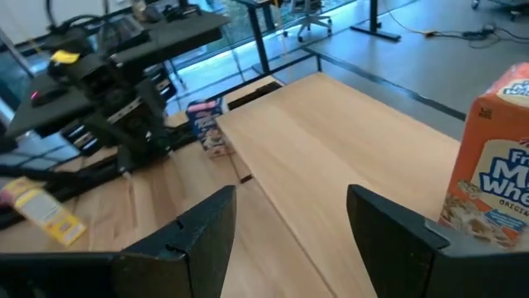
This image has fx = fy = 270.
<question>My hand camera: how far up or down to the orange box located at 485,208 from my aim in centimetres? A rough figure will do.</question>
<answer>Down: 4 centimeters</answer>
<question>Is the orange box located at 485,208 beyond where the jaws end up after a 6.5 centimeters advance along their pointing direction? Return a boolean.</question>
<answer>False</answer>
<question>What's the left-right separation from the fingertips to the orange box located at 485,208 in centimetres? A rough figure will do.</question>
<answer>Right: 12 centimeters</answer>
